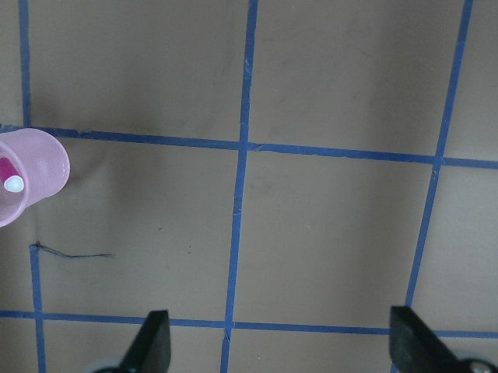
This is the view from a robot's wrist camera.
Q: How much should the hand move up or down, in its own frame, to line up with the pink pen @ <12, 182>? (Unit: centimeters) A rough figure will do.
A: 5 cm up
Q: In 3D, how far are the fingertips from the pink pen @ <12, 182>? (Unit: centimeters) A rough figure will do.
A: 27 cm
